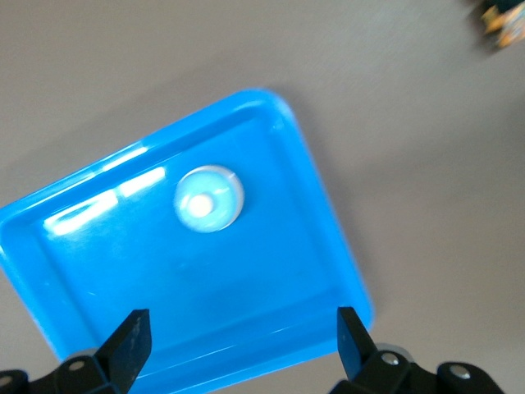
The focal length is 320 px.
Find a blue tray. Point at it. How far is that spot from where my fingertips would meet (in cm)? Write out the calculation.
Where the fingertips would meet: at (243, 313), depth ≈ 16.4 cm
Blue tray: at (243, 297), depth ≈ 34.2 cm
Ahead = object depth - fingertip depth = 34.2 - 16.4 = 17.8 cm
Right of the fingertips ≈ -1.2 cm
Down from the fingertips ≈ 4.7 cm
Distance = √(ahead² + right² + down²) = √(17.8² + (-1.2)² + 4.7²) = 18.4 cm
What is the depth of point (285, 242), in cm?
32.5
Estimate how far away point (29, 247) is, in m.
0.33
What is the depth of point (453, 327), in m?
0.33
